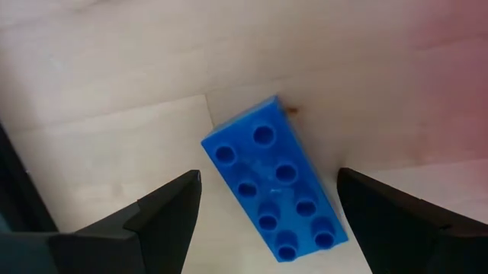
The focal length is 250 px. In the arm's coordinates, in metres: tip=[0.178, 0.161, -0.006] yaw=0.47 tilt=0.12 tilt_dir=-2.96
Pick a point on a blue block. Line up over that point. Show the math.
Blue block: pixel (274, 191)
Going straight down, the gripper lands at: (268, 182)
Gap right in the image ≈ 0.002 m
Gap up in the image ≈ 0.002 m
Image right, in the arm's axes = (cos(yaw), sin(yaw)) = (cos(0.47), sin(0.47)) = (0.892, 0.453)
Image up, in the arm's axes = (-sin(yaw), cos(yaw)) = (-0.453, 0.892)
Move = gap right × image right + gap up × image up = 0.002 × (0.892, 0.453) + 0.002 × (-0.453, 0.892) = (0.001, 0.003) m
Target = tip + move = (0.178, 0.161) + (0.001, 0.003) = (0.179, 0.164) m
Length of the move = √(0.001² + 0.003²) = 0.003 m
Lined up to begin with (within 0.02 m)? 0.003 < 0.02, so yes
